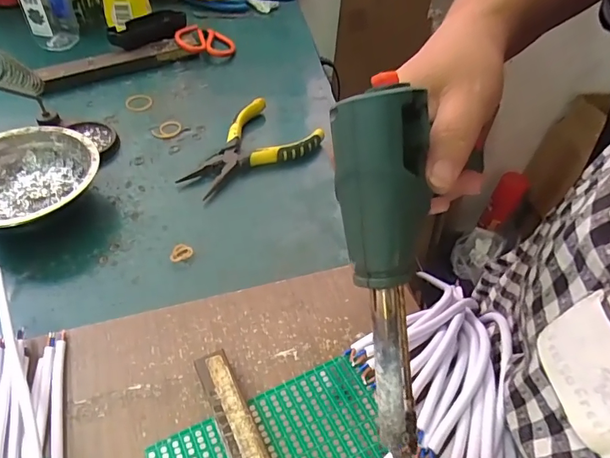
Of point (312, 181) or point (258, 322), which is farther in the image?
point (312, 181)

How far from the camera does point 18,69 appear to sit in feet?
1.234

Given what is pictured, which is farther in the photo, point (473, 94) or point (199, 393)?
point (199, 393)

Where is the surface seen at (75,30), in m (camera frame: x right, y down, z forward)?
(-0.319, -0.275, 0.585)

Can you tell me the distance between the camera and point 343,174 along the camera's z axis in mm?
204

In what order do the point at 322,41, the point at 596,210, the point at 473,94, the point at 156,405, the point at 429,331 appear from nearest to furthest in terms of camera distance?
the point at 596,210 → the point at 473,94 → the point at 156,405 → the point at 429,331 → the point at 322,41

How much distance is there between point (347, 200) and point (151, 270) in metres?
0.199

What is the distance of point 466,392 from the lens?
0.872 feet

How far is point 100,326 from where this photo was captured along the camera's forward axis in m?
0.287

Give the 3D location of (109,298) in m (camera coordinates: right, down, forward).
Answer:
(-0.152, 0.054, 0.317)

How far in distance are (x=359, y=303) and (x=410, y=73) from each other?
0.158 metres

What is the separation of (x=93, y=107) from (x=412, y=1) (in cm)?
53.7

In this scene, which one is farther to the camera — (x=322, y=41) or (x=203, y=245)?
(x=322, y=41)

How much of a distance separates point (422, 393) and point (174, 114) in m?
0.379

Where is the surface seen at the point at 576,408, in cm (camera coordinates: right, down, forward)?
(11.1, 7.5, 18.7)

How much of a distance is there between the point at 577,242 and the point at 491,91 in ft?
0.274

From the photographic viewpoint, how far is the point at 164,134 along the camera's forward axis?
45.7cm

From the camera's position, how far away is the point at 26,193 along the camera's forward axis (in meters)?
0.358

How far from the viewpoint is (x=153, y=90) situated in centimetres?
51.2

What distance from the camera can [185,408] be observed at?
0.255 metres

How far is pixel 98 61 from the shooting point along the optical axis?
1.696ft

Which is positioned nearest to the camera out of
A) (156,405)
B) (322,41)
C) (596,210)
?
(596,210)

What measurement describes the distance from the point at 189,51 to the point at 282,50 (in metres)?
0.122
